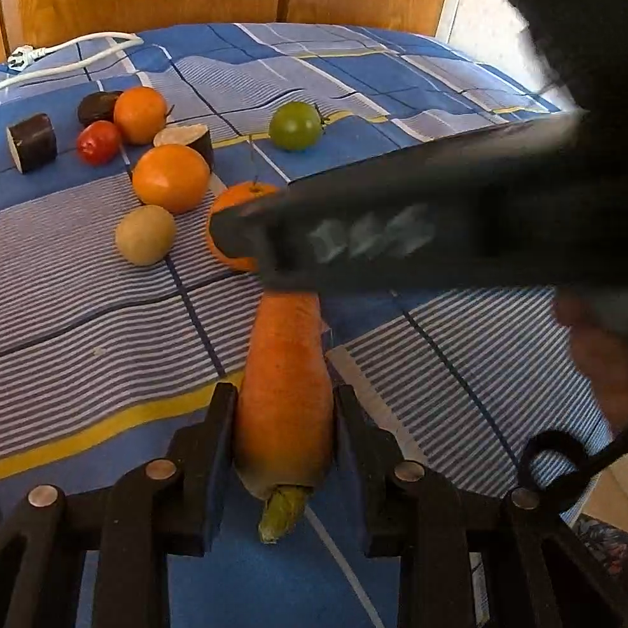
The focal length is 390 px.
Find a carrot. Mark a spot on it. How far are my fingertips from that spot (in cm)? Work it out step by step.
Where the fingertips would meet: at (280, 395), depth ≈ 13.1 cm
Carrot: at (283, 437), depth ≈ 9.8 cm
Forward = object depth - fingertip depth = 9.8 - 13.1 = -3.3 cm
Right of the fingertips ≈ 0.1 cm
Down from the fingertips ≈ 0.3 cm
Distance = √(forward² + right² + down²) = √((-3.3)² + 0.1² + 0.3²) = 3.3 cm
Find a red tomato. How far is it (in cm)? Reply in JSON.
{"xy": [99, 141], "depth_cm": 19.9}
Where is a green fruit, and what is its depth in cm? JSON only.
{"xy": [297, 124], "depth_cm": 21.8}
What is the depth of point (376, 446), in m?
0.087
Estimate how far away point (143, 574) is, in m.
0.049
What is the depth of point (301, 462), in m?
0.096
